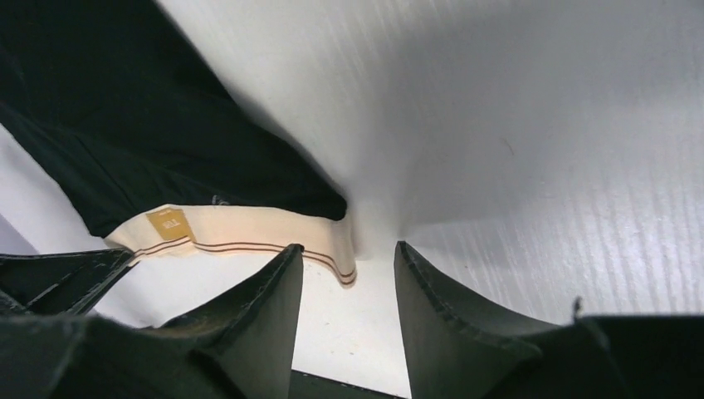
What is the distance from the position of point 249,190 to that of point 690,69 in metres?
0.154

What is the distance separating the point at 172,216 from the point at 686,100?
0.812ft

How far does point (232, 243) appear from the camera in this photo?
20.2cm

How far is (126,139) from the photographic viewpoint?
191 millimetres

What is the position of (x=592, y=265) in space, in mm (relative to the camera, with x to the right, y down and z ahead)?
(82, 23, 118)

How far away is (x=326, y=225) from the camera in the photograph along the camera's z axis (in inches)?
6.29

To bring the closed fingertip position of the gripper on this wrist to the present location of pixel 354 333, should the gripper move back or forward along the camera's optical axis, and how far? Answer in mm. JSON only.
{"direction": "forward", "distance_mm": 76}

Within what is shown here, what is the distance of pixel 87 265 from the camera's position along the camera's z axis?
30.3 cm

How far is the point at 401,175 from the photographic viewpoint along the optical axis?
135 millimetres

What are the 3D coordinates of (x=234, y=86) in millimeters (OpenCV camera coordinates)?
(-48, -46, 149)

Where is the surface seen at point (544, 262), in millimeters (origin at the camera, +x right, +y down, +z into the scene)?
(71, 24, 126)

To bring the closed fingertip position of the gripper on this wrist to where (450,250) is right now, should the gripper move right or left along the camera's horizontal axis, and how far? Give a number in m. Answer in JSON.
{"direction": "right", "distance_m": 0.043}

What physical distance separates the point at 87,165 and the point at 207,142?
0.493 ft

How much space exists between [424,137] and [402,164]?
1.5cm

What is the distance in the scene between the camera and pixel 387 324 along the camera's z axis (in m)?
0.201

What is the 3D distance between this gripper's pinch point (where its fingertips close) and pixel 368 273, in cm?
3.9

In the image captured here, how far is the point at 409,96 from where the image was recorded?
11.4 centimetres

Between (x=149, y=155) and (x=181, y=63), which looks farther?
(x=149, y=155)

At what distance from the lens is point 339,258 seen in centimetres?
16.4

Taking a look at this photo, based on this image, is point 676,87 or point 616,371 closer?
point 616,371

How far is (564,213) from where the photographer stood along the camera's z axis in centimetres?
11.2

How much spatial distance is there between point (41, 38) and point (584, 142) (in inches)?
10.26

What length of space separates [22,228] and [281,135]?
60.4 cm

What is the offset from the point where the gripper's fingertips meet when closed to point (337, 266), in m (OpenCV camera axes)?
(-0.004, 0.015, 0.017)

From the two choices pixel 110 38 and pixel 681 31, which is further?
pixel 110 38

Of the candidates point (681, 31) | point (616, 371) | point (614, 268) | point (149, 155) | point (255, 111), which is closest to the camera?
point (616, 371)

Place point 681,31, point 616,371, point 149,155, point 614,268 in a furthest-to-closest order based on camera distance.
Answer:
point 149,155 > point 614,268 > point 681,31 > point 616,371
